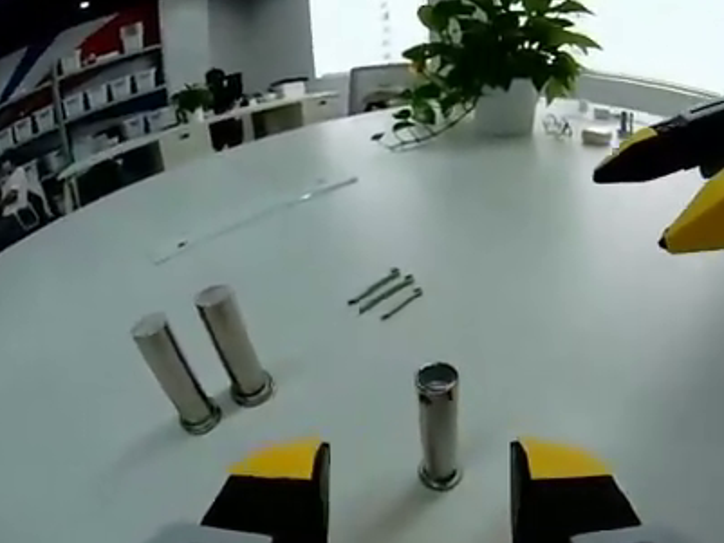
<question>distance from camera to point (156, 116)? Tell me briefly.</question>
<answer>Measured from the camera, point (156, 116) is 411.0 centimeters away.</answer>
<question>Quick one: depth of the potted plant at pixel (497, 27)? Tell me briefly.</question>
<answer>The potted plant at pixel (497, 27) is at a depth of 60.8 centimeters.</answer>
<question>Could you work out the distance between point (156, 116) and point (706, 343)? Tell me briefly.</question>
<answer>Point (156, 116) and point (706, 343) sit about 529.6 centimeters from each other.</answer>
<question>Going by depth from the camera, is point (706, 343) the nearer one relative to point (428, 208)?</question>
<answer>Yes</answer>
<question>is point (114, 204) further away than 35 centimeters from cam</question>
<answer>Yes</answer>
